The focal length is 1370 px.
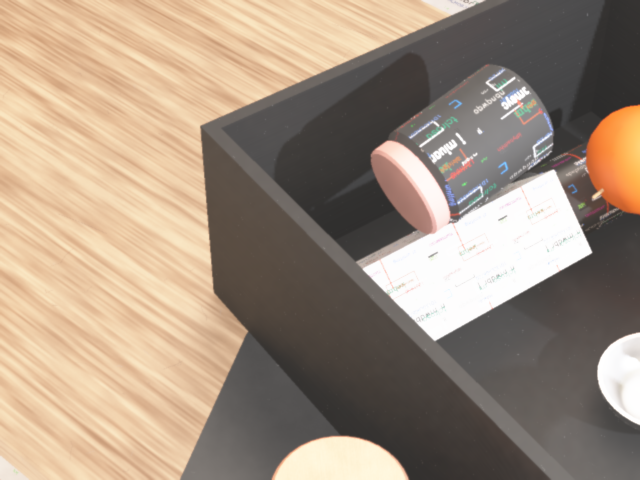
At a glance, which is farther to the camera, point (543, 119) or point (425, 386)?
point (543, 119)

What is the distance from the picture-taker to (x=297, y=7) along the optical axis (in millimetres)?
1337

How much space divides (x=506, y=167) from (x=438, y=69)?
0.449 feet

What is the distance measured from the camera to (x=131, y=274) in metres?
1.084

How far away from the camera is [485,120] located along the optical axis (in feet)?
3.086

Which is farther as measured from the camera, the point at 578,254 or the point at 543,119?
the point at 578,254

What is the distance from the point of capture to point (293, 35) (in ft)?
4.281

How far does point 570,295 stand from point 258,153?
0.891 feet

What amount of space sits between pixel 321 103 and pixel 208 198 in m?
0.107

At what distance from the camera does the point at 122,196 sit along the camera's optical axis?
1148 mm

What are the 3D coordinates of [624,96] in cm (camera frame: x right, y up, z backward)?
(26.0, 12.3, -117.4)

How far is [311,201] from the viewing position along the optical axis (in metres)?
1.058

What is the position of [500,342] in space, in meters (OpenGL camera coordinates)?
(0.135, -0.077, -1.031)

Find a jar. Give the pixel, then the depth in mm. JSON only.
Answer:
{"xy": [463, 148], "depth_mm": 934}

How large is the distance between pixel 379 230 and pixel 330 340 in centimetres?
21.6

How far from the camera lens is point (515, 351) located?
3.361 ft

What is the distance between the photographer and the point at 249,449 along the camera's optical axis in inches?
37.96
